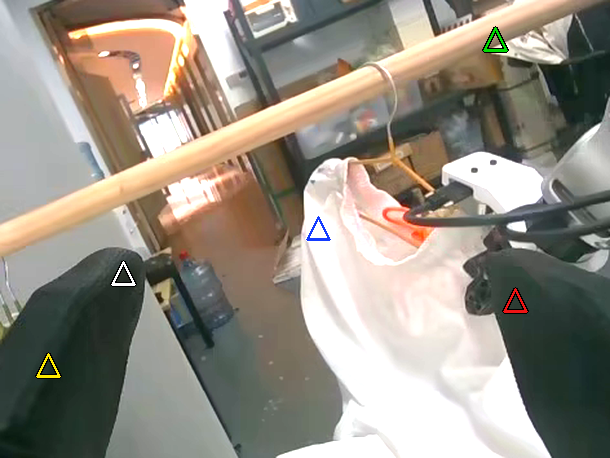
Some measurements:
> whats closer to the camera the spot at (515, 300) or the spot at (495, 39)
The spot at (515, 300).
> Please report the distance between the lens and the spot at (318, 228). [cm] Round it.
44cm.
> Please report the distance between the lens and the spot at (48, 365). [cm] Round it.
6cm.
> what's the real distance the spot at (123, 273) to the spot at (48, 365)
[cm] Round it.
3cm.
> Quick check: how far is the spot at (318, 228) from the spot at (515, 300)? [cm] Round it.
35cm.
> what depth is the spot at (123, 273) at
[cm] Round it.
9cm.
